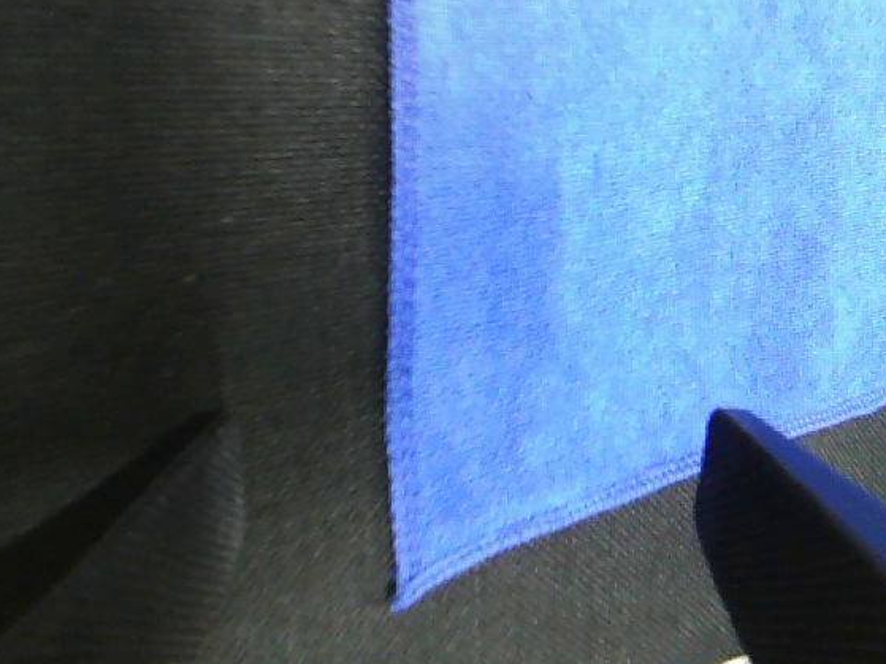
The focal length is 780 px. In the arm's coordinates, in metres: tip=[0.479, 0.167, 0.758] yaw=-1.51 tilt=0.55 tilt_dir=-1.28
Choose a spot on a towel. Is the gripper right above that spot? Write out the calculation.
Towel: pixel (680, 154)
Where the gripper would land: (383, 395)
Offset right in the picture ≈ 0.078 m
Offset up in the picture ≈ 0.041 m
Picture right, in the arm's axes = (cos(yaw), sin(yaw)) = (cos(-1.51), sin(-1.51)) = (0.061, -0.998)
Picture up, in the arm's axes = (-sin(yaw), cos(yaw)) = (0.998, 0.061)
Move = offset right × picture right + offset up × picture up = 0.078 × (0.061, -0.998) + 0.041 × (0.998, 0.061) = (0.046, -0.075) m
Goal = tip + move = (0.479, 0.167) + (0.046, -0.075) = (0.525, 0.092) m
Length of the move = √(0.046² + (-0.075)²) = 0.088 m
Lined up (within 0.02 m)? 0.088 ≥ 0.02, so no
